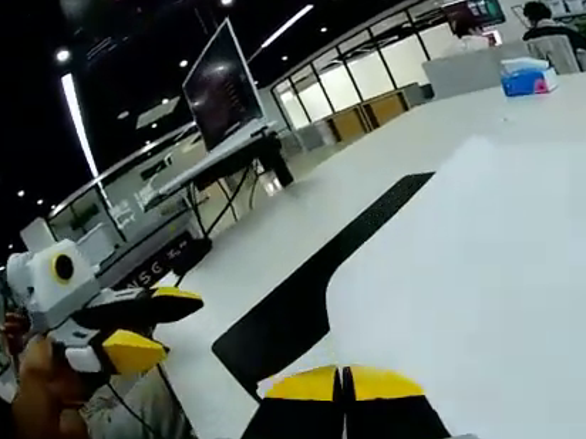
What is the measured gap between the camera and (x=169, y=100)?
16.279 ft

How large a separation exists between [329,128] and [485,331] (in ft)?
19.79

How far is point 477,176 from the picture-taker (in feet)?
0.87

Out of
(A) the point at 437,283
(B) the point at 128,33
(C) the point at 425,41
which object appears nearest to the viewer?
(A) the point at 437,283

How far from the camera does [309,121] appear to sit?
19.214 feet

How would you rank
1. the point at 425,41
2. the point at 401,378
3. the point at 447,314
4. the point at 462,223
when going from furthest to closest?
1. the point at 425,41
2. the point at 462,223
3. the point at 447,314
4. the point at 401,378

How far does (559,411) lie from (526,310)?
60 millimetres

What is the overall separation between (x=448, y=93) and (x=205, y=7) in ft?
3.22

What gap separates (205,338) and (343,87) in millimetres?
5967

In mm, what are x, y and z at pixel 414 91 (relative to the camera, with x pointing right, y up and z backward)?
(2243, 2523, -5061)

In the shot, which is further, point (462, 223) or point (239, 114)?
point (239, 114)

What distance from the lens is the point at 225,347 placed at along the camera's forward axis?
23.0cm

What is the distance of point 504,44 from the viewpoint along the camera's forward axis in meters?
0.78

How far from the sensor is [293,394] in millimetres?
85

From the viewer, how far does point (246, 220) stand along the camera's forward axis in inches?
24.41

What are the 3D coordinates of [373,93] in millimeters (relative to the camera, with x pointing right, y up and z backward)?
(1489, 2511, -5354)

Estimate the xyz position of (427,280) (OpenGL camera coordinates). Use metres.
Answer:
(0.084, -0.038, -0.172)

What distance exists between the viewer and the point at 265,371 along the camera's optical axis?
18.0cm

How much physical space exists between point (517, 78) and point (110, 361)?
87.1 centimetres

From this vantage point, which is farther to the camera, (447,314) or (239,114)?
(239,114)

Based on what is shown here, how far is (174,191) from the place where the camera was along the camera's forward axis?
18.42 inches

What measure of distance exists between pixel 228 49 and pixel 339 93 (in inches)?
218.25

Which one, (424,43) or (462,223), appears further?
(424,43)
